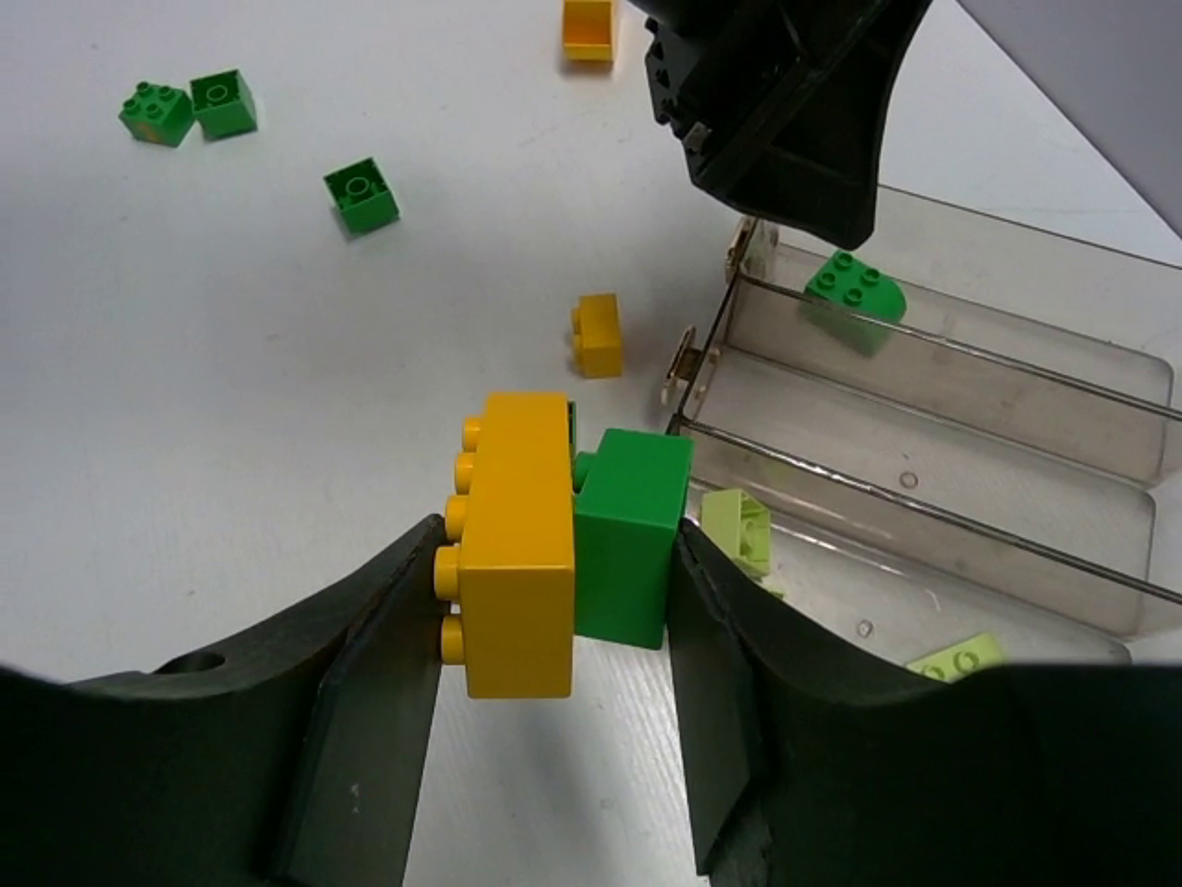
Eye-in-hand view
Which one's nearer, the dark green brick at 224,102 or the yellow brick at 597,340? The yellow brick.
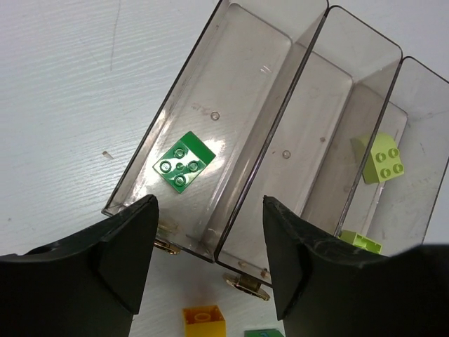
Which one's nearer, the yellow-green lego at 384,166 or the green lego at 183,163? The green lego.
